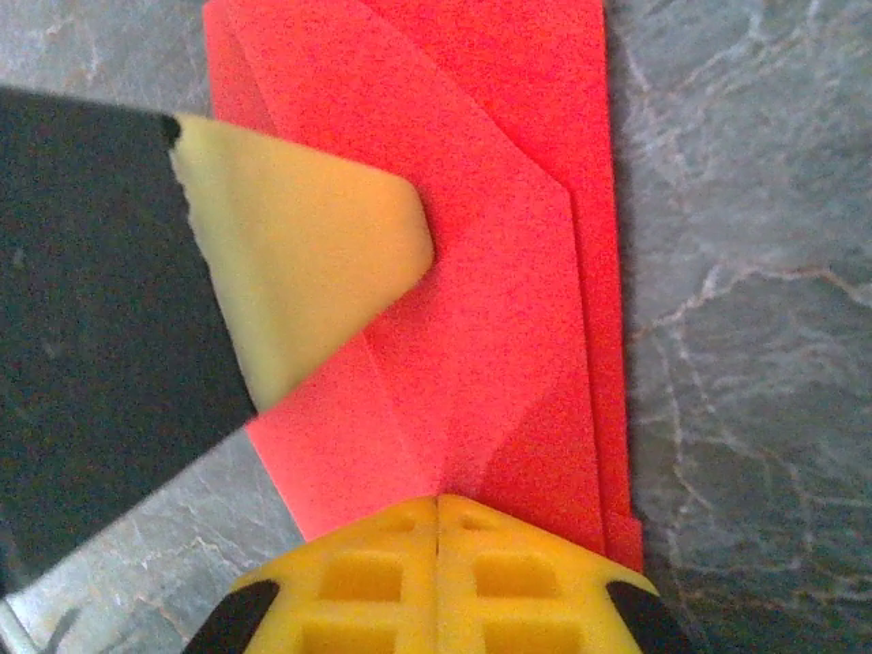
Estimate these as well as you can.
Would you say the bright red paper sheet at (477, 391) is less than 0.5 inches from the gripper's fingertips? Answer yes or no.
No
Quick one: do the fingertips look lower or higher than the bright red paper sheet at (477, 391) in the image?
Lower
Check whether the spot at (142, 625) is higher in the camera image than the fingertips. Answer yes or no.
No
